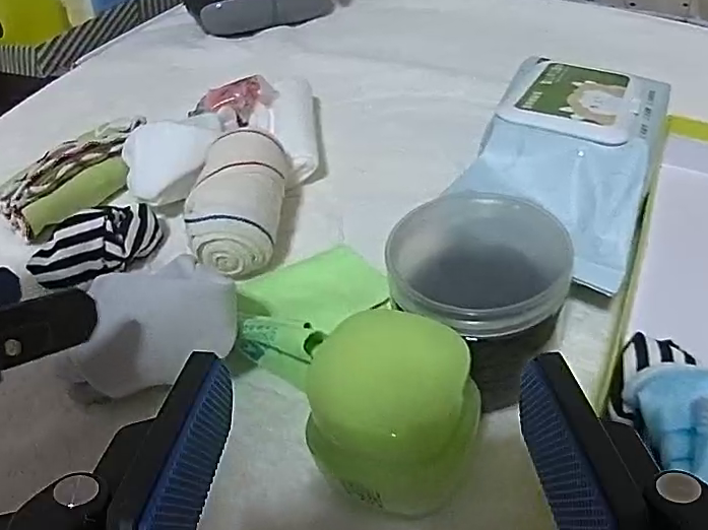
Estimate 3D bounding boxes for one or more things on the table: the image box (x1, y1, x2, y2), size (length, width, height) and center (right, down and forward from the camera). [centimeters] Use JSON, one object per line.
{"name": "green jar", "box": [306, 309, 480, 516], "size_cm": [5.1, 5.0, 5.8], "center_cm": [1.4, 5.6, 20.3]}

